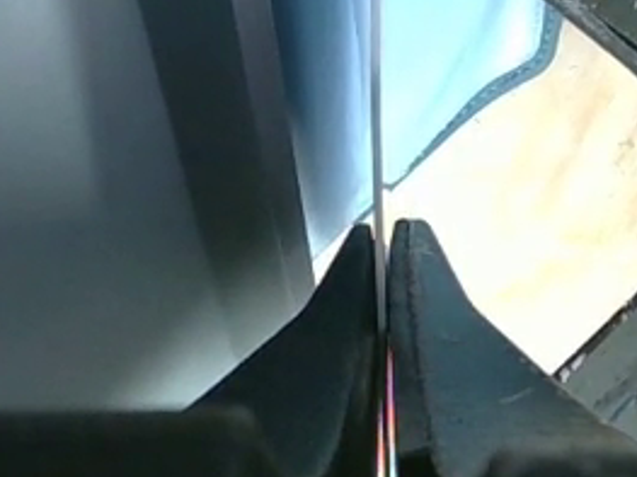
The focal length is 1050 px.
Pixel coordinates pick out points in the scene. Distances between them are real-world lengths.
From the point at column 507, row 90, how far is the point at column 202, row 95?
9.5 cm

Which one's further back, the point at column 185, row 269 or the point at column 306, row 374?
the point at column 185, row 269

Is the point at column 507, row 90 more than 9 cm from where the picture was taken?
Yes.

